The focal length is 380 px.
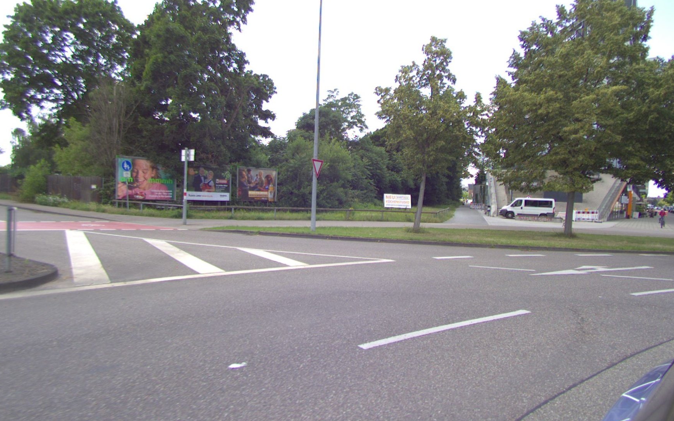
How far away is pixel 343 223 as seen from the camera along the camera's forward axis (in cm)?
2235

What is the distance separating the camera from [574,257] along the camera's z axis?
476 inches

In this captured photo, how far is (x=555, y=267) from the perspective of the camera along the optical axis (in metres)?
9.63

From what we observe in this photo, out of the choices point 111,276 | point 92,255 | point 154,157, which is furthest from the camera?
point 154,157

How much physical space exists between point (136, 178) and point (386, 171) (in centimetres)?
3463

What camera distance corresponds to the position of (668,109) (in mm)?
16820

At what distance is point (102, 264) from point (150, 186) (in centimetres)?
1925

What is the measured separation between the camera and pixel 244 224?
56.6 ft

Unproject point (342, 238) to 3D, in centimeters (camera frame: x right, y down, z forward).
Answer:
(19, 102, 1477)

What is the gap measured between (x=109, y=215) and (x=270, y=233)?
34.1 ft

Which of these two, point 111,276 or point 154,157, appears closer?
point 111,276

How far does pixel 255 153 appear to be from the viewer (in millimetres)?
32699

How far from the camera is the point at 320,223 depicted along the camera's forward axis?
21.9m

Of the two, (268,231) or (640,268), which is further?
(268,231)

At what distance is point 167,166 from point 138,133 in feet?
11.8

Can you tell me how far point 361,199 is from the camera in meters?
43.0

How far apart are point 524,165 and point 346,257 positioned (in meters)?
14.8

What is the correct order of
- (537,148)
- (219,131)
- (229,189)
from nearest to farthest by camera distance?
(537,148) < (219,131) < (229,189)

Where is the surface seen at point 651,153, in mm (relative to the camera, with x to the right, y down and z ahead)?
(14445, -2515, 18046)

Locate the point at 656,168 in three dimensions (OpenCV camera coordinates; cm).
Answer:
(1426, -179, 1754)

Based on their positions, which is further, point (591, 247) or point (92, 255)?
point (591, 247)

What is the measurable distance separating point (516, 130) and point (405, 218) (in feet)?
30.1

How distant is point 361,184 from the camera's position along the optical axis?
4632 cm
